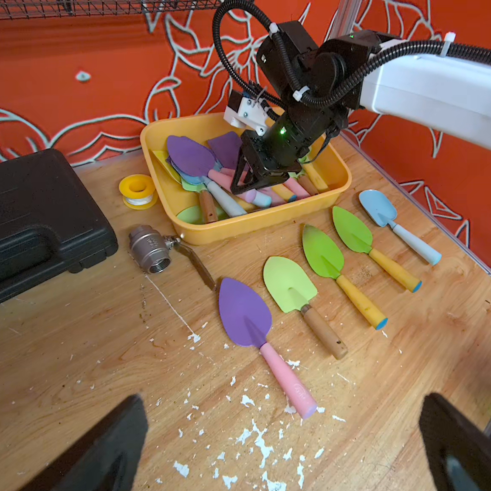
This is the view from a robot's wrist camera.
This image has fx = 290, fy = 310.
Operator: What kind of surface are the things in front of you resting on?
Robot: A worn wooden tabletop
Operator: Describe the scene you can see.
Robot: Several small colourful trowels lie on a wooden surface, and more are piled in a yellow bin with another robot arm reaching over it. A black case, a roll of tape and a metal valve-like fitting are on the left. Behind them is a red-orange wall with white line drawings.
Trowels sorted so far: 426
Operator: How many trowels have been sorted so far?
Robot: 426 trowels
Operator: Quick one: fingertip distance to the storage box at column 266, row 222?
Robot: Something like 410 millimeters.
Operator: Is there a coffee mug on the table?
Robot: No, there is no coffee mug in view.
